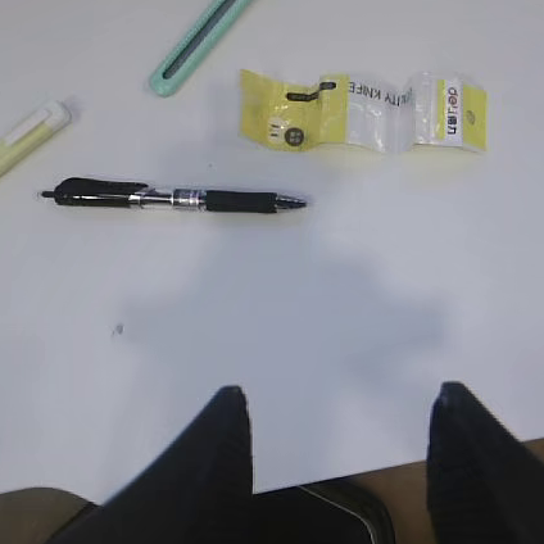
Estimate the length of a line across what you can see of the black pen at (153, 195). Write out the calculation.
True size: about 14.1 cm
Endpoints: (49, 191), (305, 201)
Size in pixels = sqrt((305 - 49)^2 + (201 - 191)^2) = 256 px
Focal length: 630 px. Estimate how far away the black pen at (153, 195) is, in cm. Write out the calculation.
Distance from the camera = focal length * true size / size in pixels = 630 * 14.1 / 256 = 34.7 cm
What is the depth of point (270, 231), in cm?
34.4
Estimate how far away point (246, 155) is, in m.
0.351
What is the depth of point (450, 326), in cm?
33.0
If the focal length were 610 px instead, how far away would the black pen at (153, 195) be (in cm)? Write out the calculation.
Distance from the camera = focal length * true size / size in pixels = 610 * 14.1 / 256 = 33.6 cm
